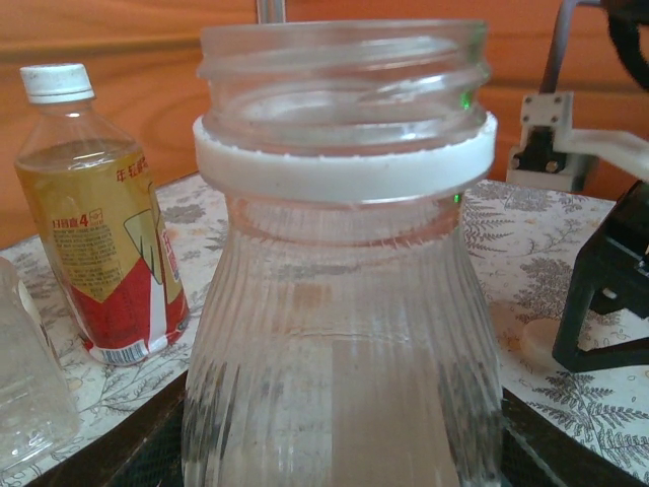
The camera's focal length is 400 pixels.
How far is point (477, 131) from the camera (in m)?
0.063
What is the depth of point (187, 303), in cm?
29.4
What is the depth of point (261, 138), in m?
0.061
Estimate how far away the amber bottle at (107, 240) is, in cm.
23.4
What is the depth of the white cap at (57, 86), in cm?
19.5
